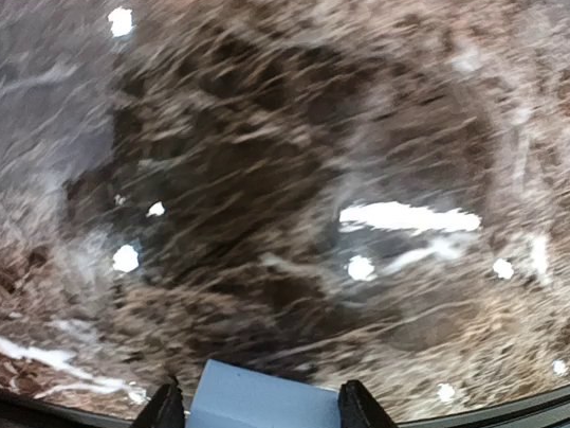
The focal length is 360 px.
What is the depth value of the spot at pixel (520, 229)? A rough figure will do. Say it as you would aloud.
one hundred three millimetres
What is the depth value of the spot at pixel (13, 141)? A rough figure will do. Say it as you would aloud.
seventy-seven millimetres
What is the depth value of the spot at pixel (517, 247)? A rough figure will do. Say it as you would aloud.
one hundred five millimetres
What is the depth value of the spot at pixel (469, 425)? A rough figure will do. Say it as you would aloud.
one hundred forty-five millimetres
